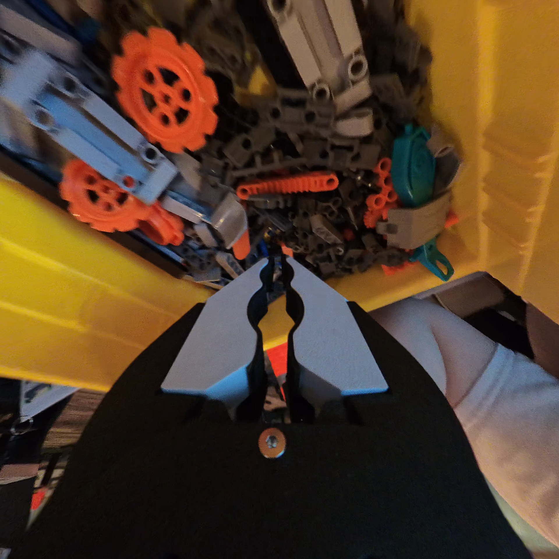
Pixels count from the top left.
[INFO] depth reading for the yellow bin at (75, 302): 12.3 cm
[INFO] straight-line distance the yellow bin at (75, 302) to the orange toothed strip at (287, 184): 12.9 cm
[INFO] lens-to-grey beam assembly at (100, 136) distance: 10.0 cm
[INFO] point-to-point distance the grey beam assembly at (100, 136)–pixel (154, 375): 10.3 cm
